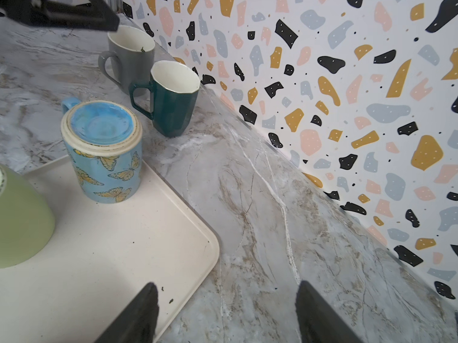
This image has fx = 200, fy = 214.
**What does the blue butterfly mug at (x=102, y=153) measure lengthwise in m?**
around 0.134 m

